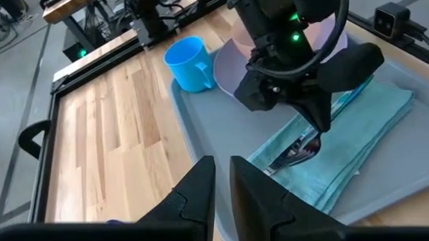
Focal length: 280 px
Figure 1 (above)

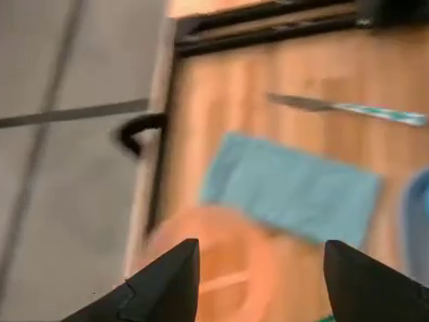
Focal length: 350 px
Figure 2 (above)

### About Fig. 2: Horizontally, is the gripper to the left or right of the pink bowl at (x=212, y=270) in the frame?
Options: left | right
right

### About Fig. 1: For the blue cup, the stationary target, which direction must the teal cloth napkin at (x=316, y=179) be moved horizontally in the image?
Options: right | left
left

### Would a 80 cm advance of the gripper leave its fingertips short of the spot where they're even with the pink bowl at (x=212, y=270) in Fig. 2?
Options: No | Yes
No

